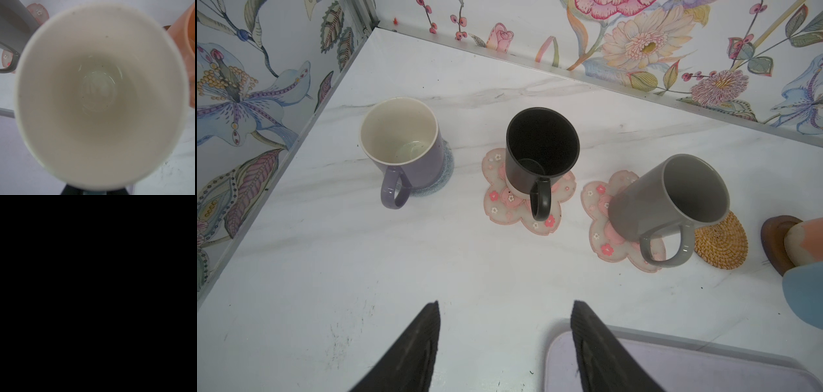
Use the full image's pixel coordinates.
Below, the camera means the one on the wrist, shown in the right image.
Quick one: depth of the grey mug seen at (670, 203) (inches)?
Around 9.2 inches.
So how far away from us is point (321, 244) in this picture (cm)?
About 28.3 centimeters from the camera.
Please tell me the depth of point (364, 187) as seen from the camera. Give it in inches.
Point (364, 187) sits about 12.4 inches away.
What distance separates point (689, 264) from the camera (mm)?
Maybe 332 millimeters.
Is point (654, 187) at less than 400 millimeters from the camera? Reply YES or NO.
YES
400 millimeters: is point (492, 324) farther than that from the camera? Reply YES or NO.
NO
